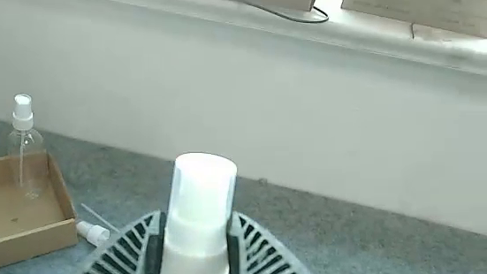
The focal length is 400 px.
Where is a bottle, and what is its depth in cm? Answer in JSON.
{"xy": [26, 148], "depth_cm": 49.0}
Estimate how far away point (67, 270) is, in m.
0.446
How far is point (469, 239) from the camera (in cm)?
57.0
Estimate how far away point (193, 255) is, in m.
0.122
